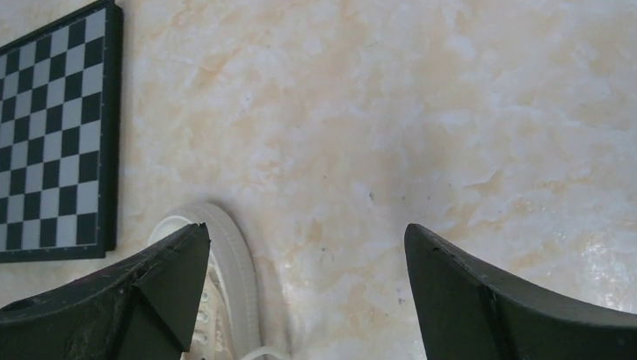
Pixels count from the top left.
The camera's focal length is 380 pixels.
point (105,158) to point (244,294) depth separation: 10 cm
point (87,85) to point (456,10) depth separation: 15 cm
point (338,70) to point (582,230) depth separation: 9 cm
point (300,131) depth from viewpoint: 34 cm
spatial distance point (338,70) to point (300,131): 6 cm
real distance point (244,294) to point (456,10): 29 cm
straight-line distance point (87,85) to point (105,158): 10 cm
